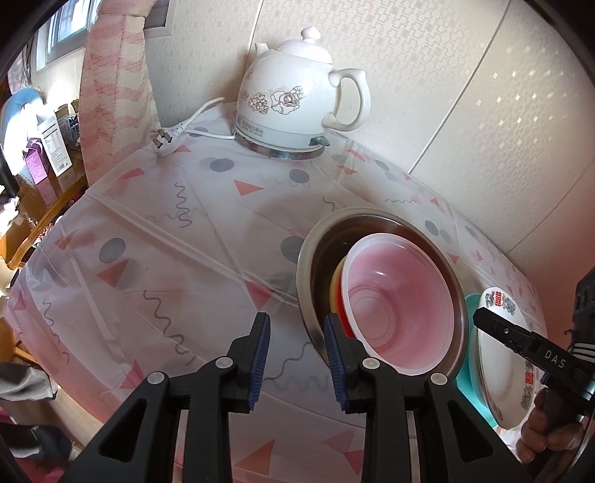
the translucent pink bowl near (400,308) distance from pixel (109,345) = 0.252 m
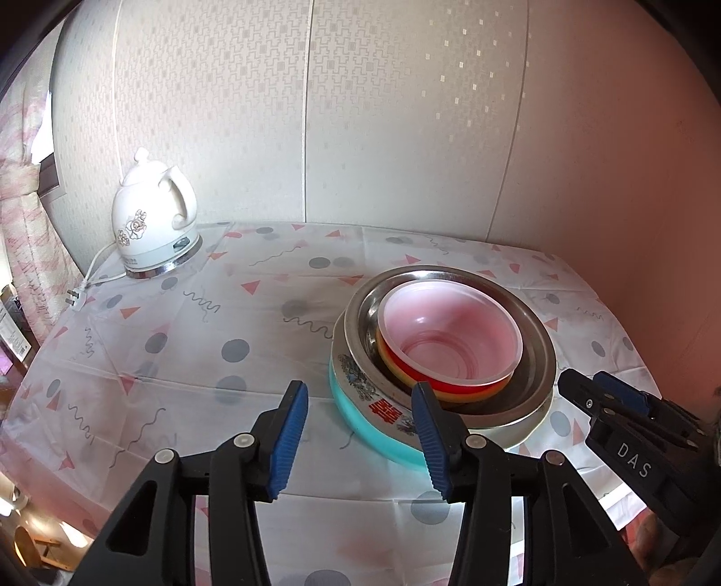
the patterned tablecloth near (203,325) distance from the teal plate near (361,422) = 0.211 m
